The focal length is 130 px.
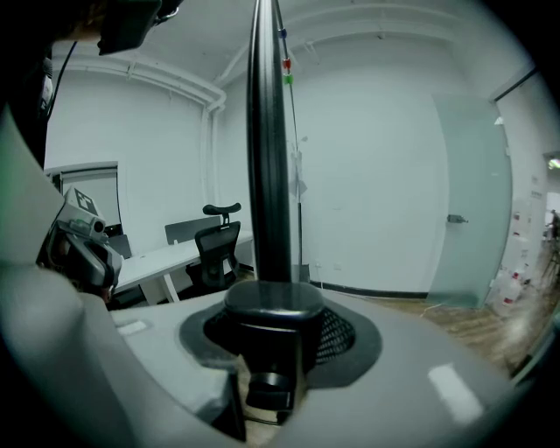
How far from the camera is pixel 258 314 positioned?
60 millimetres

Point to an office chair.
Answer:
(218,241)

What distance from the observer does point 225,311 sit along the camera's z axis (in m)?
0.062

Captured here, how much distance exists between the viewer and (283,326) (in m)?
0.059

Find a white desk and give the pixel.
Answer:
(176,257)

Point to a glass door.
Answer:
(463, 201)

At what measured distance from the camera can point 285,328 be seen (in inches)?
2.34

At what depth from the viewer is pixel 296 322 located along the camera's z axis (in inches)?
2.37

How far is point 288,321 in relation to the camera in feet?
0.197

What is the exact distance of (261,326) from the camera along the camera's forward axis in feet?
0.194
